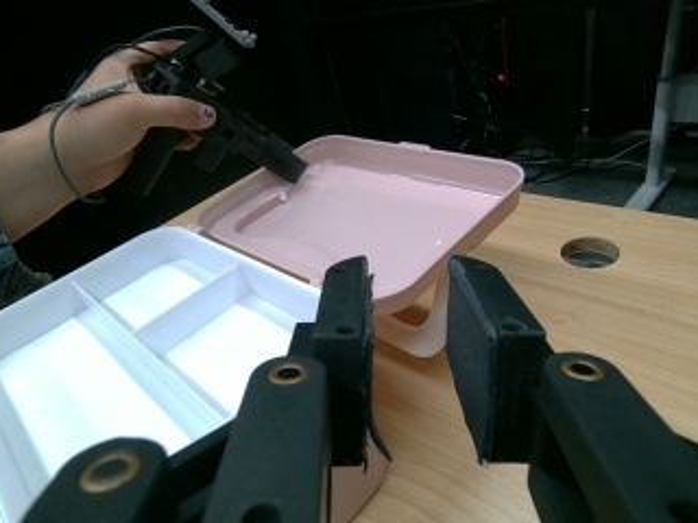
From the lens, the tray at <105, 349> is about 298 mm away.
The lid at <389, 201> is at a depth of 374 mm.
The distance between the lens and the spot at <140, 356> is 264 mm.
From the lens, the spot at <692, 55> is about 1541 mm away.
Along the camera's viewing axis, the spot at <256, 110> is 1413 mm out.
Looking at the spot at <435, 349> and the spot at <574, 365>, the one further back is the spot at <435, 349>.
